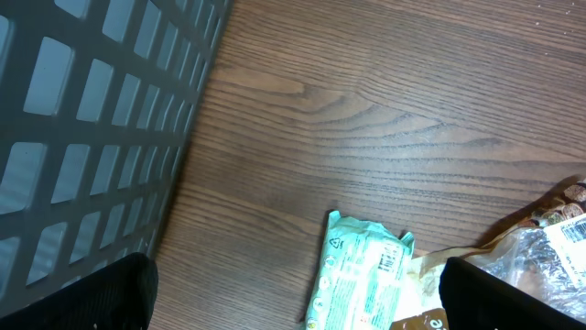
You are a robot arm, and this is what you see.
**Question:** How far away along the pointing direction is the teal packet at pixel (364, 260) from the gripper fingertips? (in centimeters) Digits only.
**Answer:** 12

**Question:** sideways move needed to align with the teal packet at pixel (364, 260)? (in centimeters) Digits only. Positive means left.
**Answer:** -6

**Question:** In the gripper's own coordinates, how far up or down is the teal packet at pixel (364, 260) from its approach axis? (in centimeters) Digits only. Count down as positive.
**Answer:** 11

